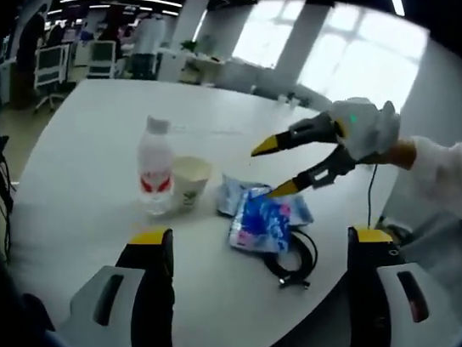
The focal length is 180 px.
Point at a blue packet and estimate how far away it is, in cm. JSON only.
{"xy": [260, 224], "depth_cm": 30.4}
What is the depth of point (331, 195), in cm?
54.2
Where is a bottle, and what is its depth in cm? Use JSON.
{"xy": [154, 154], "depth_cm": 21.1}
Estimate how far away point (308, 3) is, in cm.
251.6
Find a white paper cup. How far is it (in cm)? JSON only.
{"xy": [192, 171], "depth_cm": 29.1}
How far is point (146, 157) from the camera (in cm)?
20.8
